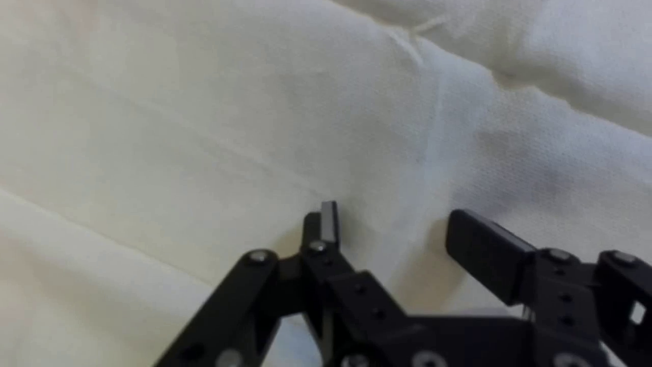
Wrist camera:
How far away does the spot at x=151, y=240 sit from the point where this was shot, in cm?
18.4 cm

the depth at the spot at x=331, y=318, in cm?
10.6 cm

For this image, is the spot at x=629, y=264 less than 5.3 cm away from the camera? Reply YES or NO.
NO

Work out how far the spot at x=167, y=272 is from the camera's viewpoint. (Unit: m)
0.186 m

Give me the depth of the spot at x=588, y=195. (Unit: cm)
15.3 cm

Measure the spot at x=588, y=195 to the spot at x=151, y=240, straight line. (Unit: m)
0.197 m

